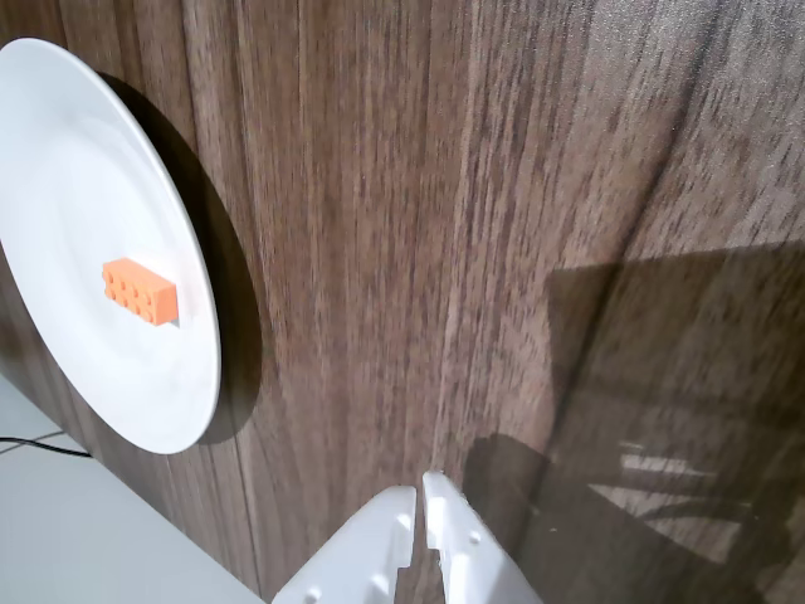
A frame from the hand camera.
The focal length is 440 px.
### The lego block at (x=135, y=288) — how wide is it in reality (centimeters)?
The span of the lego block at (x=135, y=288) from edge to edge is 1.9 cm.

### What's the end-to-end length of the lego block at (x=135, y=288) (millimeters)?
Physically, the lego block at (x=135, y=288) is about 37 mm in length.

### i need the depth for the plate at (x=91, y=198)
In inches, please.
From the lens, the plate at (x=91, y=198) is about 8.5 in away.

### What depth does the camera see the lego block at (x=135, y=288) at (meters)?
The z-distance from the camera to the lego block at (x=135, y=288) is 0.189 m.

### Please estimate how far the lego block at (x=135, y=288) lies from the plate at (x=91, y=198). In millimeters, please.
The distance separating the lego block at (x=135, y=288) and the plate at (x=91, y=198) is roughly 66 mm.

